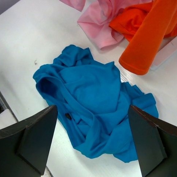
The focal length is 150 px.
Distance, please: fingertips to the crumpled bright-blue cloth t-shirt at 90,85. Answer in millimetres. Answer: 208 mm
